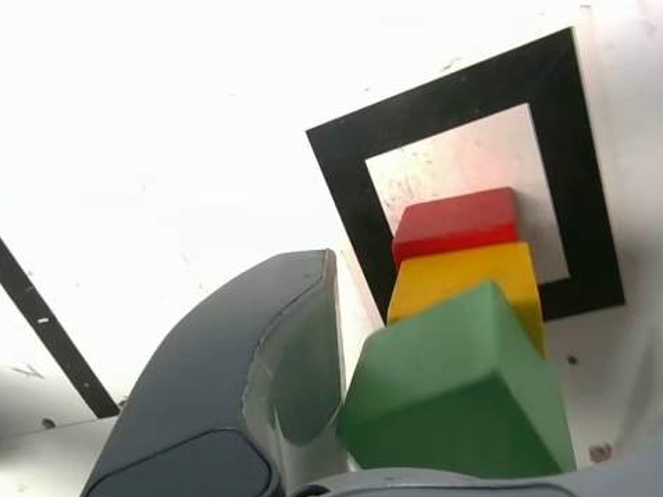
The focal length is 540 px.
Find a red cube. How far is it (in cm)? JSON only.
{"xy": [469, 221], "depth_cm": 18.1}
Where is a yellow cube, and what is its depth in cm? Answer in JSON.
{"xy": [432, 278], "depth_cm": 16.5}
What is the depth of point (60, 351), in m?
0.301
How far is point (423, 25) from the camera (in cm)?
18.3
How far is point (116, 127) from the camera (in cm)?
22.7
